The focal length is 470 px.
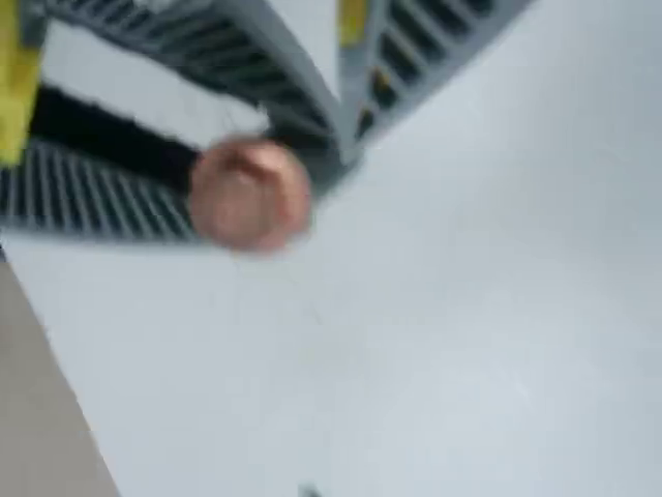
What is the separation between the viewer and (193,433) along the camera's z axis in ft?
0.84

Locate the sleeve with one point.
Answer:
(104, 140)

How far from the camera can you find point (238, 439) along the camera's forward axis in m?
0.26

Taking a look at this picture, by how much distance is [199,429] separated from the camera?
0.26m

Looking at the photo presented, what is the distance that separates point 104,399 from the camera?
0.815 ft

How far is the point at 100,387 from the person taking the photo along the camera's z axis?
0.25 m

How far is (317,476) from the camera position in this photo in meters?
0.27
